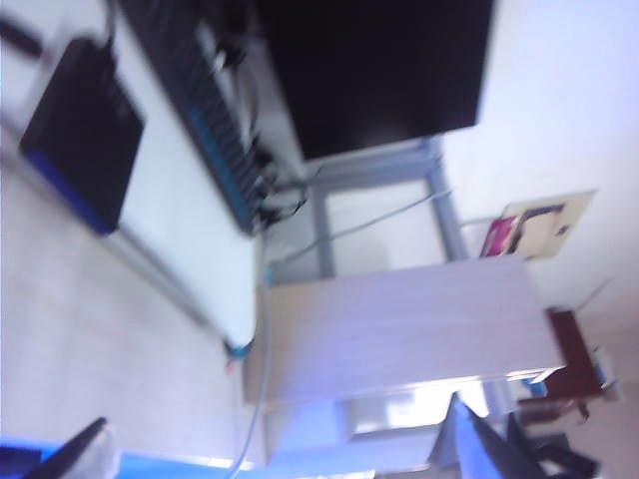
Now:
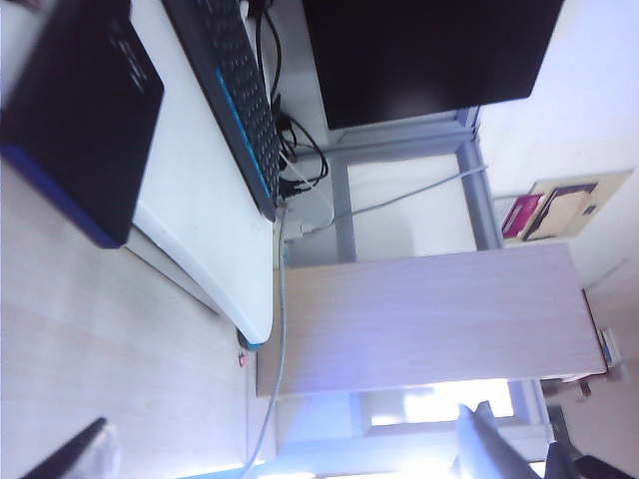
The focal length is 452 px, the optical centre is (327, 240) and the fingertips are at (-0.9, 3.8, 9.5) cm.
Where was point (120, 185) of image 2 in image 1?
[111, 186]
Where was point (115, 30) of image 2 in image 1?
[104, 79]
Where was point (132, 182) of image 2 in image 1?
[120, 186]
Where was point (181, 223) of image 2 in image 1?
[163, 227]
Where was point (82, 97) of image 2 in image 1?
[80, 124]
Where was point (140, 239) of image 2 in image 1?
[129, 241]
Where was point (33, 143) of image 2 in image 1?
[48, 149]
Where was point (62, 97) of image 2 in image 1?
[67, 122]
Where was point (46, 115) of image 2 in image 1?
[56, 132]
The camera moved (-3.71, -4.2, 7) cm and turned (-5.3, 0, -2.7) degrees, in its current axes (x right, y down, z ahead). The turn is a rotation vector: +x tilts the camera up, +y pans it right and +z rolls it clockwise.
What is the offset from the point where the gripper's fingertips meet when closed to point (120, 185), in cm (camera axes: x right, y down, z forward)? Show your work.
In image 1: (111, 186)
Lens distortion: small
Without the rotation = (111, 186) rotated by (5.3, 0, 2.7) degrees = (111, 133)
Shift in y = 133 - 185 = -52 px
Pixels from centre = 133 - 240 = -107 px
Depth = (focal length × move down - pixels from centre × move ahead) / shift = (452 × (-4.2) - (-107) × 7) / (-52) = (-1898.4 - (-749)) / (-52) = -1149.4 / (-52) = 22.1 cm
Right of the camera = (x - centre x) × depth / focal length = (120 - 327) × 22.1 / 452 = -10.1 cm
Down from the camera = (y - centre y) × depth / focal length = (185 - 240) × 22.1 / 452 = -2.7 cm
Offset = (right, down, depth) - fingertips = (-10.1, -2.7, 22.1) - (-0.9, 3.8, 9.5) = (-9.2, -6.5, 12.6) cm
Is that point where the fingertips would close? no
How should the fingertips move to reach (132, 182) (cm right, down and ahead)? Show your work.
In image 1: (120, 186)
Lens distortion: small
Without the rotation = (120, 186) rotated by (5.3, 0, 2.7) degrees = (120, 133)
Shift in y = 133 - 182 = -49 px
Pixels from centre = 133 - 240 = -107 px
Depth = (focal length × move down - pixels from centre × move ahead) / shift = (452 × (-4.2) - (-107) × 7) / (-49) = (-1898.4 - (-749)) / (-49) = -1149.4 / (-49) = 23.5 cm
Right of the camera = (x - centre x) × depth / focal length = (132 - 327) × 23.5 / 452 = -10.1 cm
Down from the camera = (y - centre y) × depth / focal length = (182 - 240) × 23.5 / 452 = -3.0 cm
Offset = (right, down, depth) - fingertips = (-10.1, -3.0, 23.5) - (-0.9, 3.8, 9.5) = (-9.2, -6.8, 14.0) cm
Is that point where the fingertips would close? no
